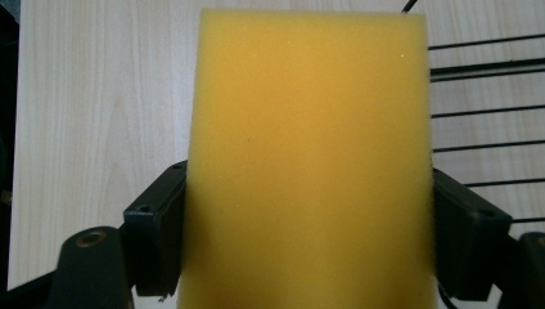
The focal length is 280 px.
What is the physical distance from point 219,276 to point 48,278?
36mm

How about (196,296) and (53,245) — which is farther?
(53,245)

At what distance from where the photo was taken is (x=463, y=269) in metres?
0.067

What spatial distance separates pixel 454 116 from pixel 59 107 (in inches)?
9.98

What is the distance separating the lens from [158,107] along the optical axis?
182mm

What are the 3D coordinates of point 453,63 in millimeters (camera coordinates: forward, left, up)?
(174, -114, 57)

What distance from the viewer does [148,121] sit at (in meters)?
0.181

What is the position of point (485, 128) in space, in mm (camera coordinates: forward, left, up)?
(167, -129, 16)

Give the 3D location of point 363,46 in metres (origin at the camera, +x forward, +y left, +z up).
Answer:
(0.067, -0.022, 0.026)

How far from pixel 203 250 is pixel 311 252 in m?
0.028

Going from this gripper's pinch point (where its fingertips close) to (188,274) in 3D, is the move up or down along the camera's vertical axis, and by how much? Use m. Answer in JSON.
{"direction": "down", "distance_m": 0.026}

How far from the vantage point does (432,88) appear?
172 millimetres

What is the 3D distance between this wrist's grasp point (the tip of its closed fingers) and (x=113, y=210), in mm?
127

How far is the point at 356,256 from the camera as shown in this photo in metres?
0.072

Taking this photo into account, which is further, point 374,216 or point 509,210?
point 509,210

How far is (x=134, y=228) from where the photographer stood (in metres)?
0.063

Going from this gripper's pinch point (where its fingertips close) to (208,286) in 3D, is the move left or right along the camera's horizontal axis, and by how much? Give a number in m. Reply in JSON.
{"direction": "left", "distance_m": 0.025}

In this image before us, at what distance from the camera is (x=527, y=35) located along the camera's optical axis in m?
0.174

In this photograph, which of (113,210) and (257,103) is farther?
(113,210)

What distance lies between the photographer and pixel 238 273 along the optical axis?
7.2cm

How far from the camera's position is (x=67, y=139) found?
0.181 metres

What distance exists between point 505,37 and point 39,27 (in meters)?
0.311

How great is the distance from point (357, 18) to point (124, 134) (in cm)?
16.3

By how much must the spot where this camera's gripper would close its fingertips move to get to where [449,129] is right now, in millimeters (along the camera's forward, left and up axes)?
(56, -99, 22)

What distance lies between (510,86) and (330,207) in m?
0.172
